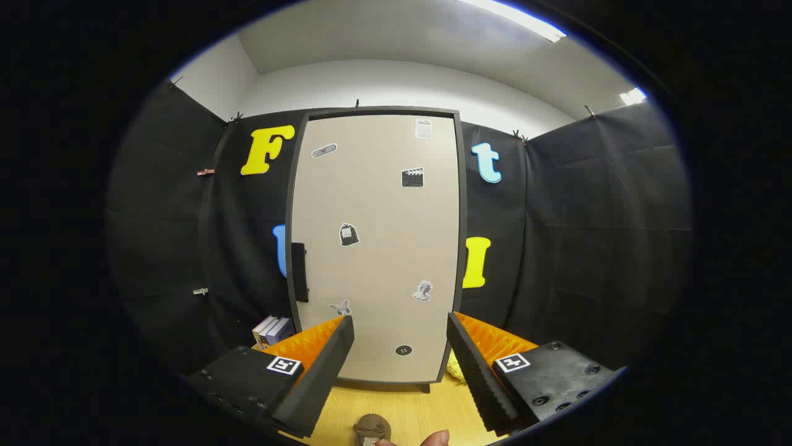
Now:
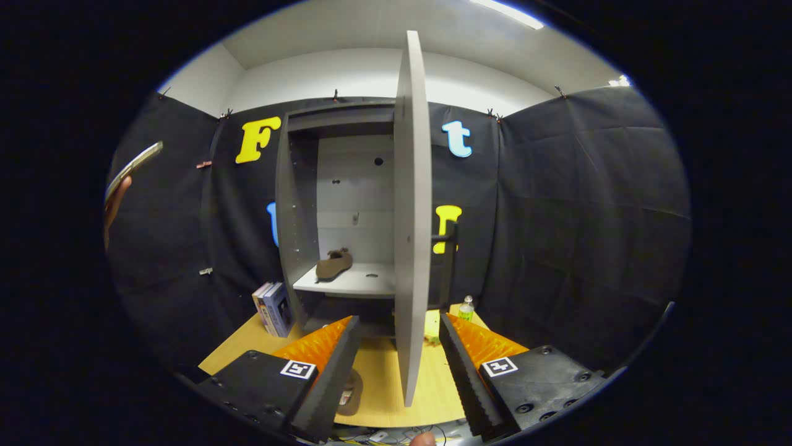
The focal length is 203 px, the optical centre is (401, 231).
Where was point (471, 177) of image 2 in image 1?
[500, 205]
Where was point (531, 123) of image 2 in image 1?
[560, 145]
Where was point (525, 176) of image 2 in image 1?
[553, 202]
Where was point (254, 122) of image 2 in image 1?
[265, 129]
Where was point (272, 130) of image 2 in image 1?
[284, 139]
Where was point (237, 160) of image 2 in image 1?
[243, 171]
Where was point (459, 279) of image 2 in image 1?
[482, 314]
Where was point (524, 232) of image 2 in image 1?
[552, 262]
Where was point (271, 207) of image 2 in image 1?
[278, 229]
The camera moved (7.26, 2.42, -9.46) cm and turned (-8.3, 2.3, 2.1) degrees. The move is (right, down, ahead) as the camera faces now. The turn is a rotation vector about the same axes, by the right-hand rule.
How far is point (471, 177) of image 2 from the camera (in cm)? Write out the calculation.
Match in image 1: (500, 205)
Lens distortion: too large to triangulate
Estimated depth ~ 99.9 cm
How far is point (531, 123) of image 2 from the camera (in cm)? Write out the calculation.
Match in image 1: (560, 145)
Lens distortion: too large to triangulate
Estimated depth ~ 77.0 cm
